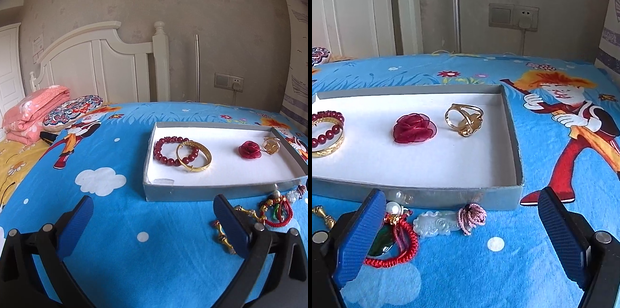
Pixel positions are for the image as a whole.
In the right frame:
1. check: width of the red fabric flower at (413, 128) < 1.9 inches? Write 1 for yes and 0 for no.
1
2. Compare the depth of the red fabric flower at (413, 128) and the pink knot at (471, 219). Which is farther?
red fabric flower
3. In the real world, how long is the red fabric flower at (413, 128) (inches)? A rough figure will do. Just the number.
2
